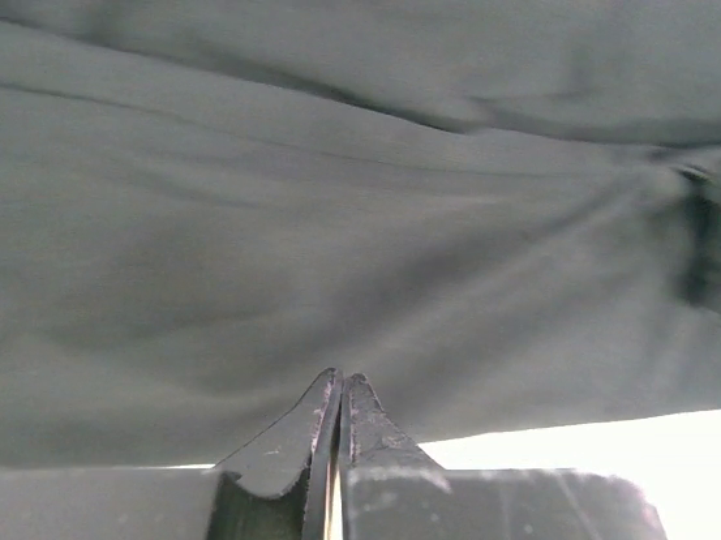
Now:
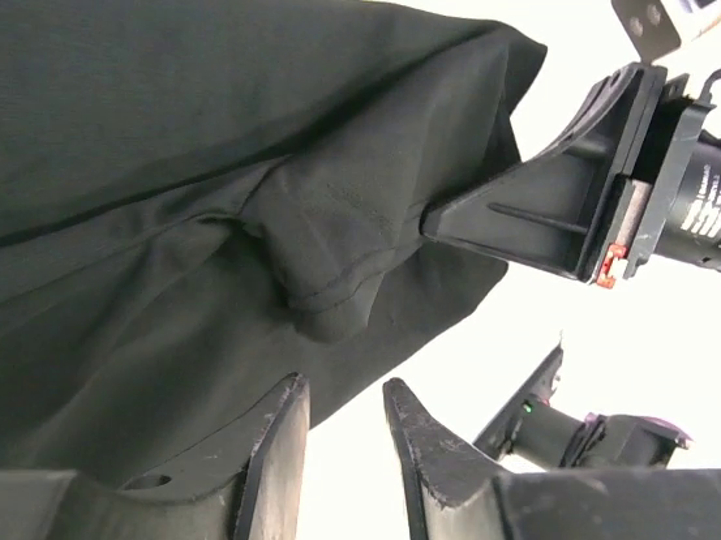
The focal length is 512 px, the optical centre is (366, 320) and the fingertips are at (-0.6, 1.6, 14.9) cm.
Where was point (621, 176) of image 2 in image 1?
out of view
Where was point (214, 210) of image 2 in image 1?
[696, 167]
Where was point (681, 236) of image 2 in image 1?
out of view
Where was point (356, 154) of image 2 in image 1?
out of view
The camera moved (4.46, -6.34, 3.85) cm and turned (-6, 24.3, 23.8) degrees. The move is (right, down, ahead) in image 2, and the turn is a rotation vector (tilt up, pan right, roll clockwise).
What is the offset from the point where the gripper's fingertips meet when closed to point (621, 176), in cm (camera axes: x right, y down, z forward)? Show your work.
Match in image 1: out of view, so can't triangulate
Depth ~ 22.9 cm
Right of the camera = (x - centre x) * depth / focal length = (621 - 366) * 22.9 / 512 = 11.4 cm
Down from the camera = (y - centre y) * depth / focal length = (176 - 320) * 22.9 / 512 = -6.4 cm
Offset = (right, down, depth) - fingertips = (11.4, -6.4, 22.9) - (-0.6, 1.6, 14.9) = (12.0, -8.0, 8.0) cm
Between the fingers? no
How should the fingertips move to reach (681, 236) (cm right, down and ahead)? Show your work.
Match in image 1: out of view, so can't triangulate
Depth ~ 23.8 cm
Right of the camera ~ 14.8 cm
Down from the camera ~ -3.9 cm
Offset = (right, down, depth) - fingertips = (14.8, -3.9, 23.8) - (-0.6, 1.6, 14.9) = (15.4, -5.5, 8.9) cm
Between the fingers? no
